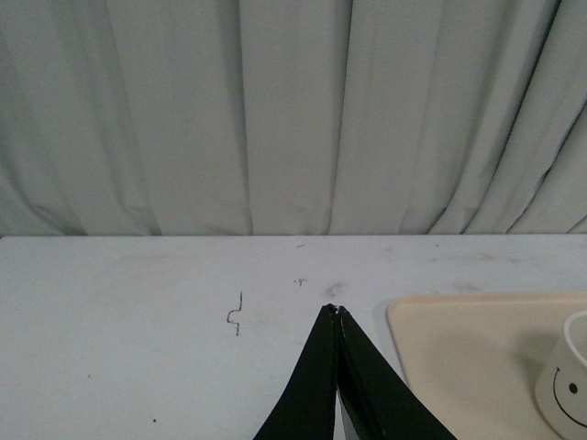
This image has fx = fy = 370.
pixel of the mug ... (568, 390)
